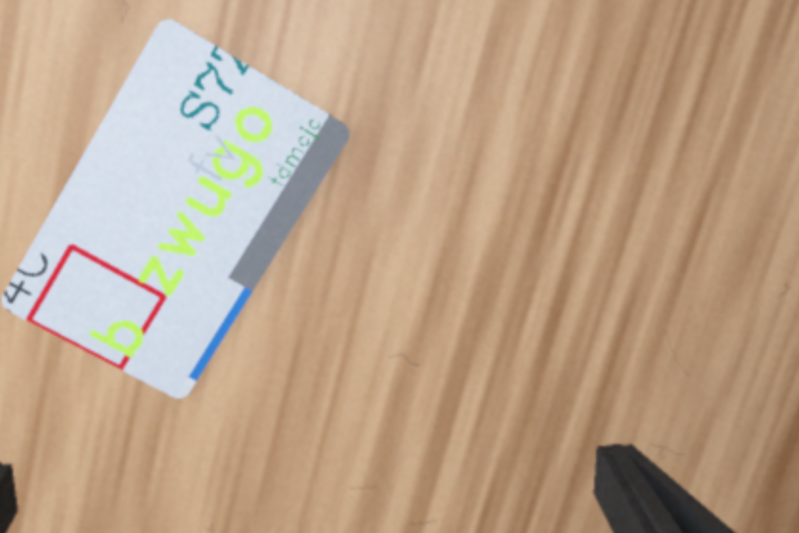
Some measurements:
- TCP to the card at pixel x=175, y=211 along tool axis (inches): 3.9
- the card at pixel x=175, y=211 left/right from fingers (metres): 0.035 left
